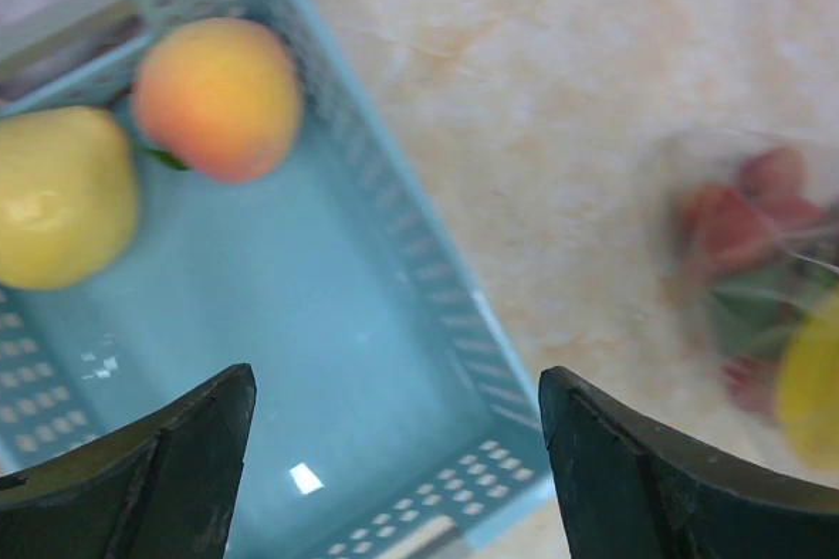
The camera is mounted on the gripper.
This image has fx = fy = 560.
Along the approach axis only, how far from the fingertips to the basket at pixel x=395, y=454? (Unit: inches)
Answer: 2.6 inches
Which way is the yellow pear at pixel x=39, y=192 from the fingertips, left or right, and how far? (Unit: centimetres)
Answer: left by 15.6 centimetres
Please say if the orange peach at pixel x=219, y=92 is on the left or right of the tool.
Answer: left
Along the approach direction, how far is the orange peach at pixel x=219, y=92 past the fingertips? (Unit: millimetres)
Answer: 148 millimetres
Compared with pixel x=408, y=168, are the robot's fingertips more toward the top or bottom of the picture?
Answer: bottom
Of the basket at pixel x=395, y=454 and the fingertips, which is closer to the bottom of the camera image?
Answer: the basket at pixel x=395, y=454
